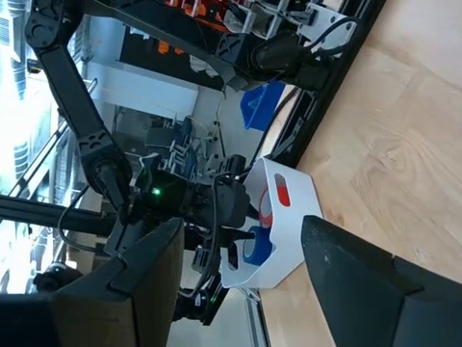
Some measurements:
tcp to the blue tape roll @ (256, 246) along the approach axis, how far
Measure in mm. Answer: ~343 millimetres
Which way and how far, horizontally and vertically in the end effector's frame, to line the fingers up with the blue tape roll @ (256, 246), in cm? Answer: 6.1 centimetres to the right / 23.1 centimetres down
